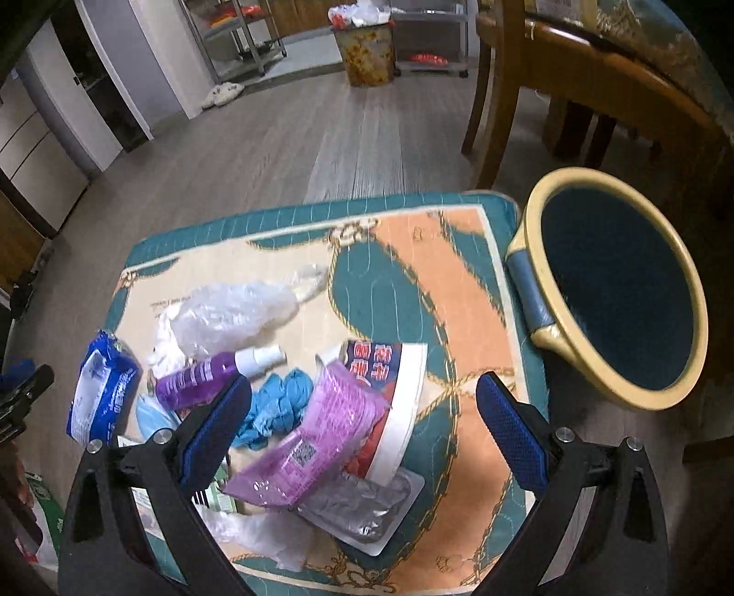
Any idea how far the surface at (413, 281) is from the surface at (494, 313)? In centimeters, please. Leave out the unit.
7.1
How much is the distance from the surface at (491, 197) to the surface at (321, 256)? In centimeters, please. Leave out the unit.
18.3
So which is further, the surface at (183, 318) or the surface at (491, 197)?
surface at (491, 197)
What is the distance between the surface at (515, 271) and the surface at (508, 396), measured point to point? In centimeters, please. Leave out the unit.
14.1
How far into the scene is the surface at (494, 313), counting from the camera? In centimeters, please. Leave out the unit.
20.2
the surface at (508, 396) vs the surface at (321, 256), which is further away
surface at (321, 256)
